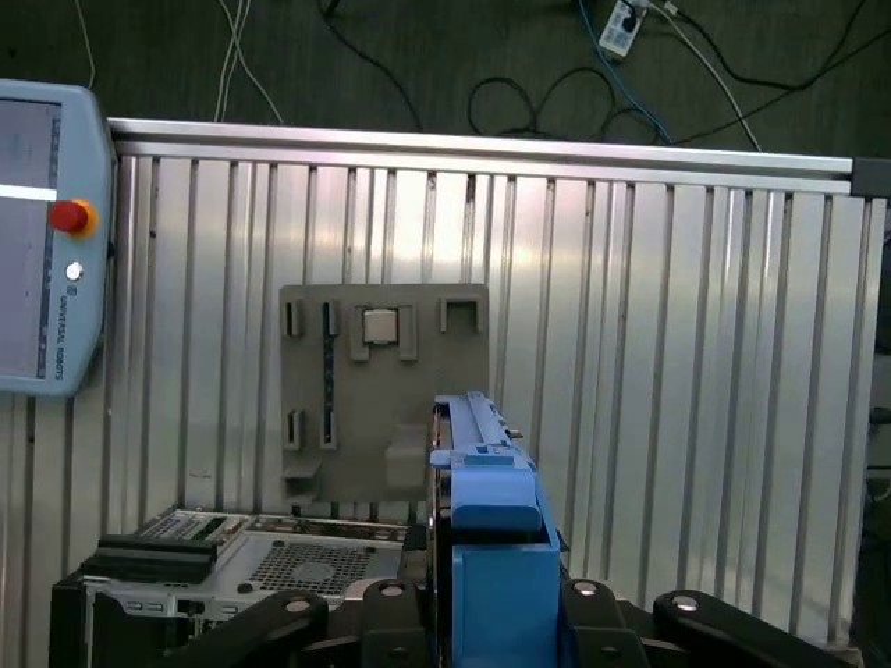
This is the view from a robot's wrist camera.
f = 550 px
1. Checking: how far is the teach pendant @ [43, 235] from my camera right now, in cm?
52.3 centimeters.
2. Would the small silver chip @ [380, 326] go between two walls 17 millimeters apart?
No.
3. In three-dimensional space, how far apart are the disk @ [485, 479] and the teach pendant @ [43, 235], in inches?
22.8 inches.
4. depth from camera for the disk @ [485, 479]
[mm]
115 millimeters.
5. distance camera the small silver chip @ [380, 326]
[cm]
54.1 centimeters.
